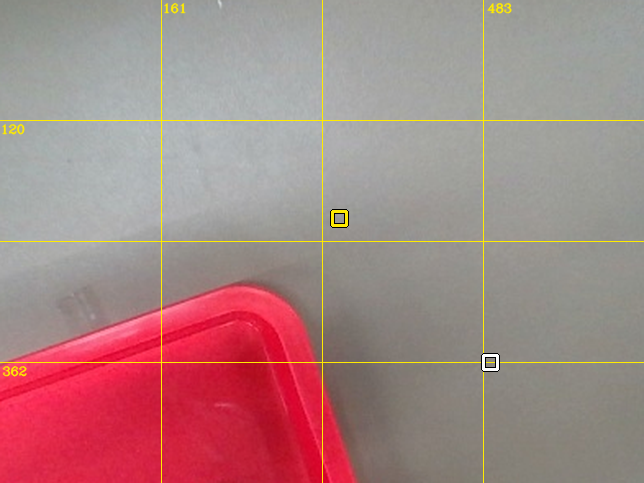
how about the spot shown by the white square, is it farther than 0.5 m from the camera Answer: no
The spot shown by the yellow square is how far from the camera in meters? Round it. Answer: ~0.37 m
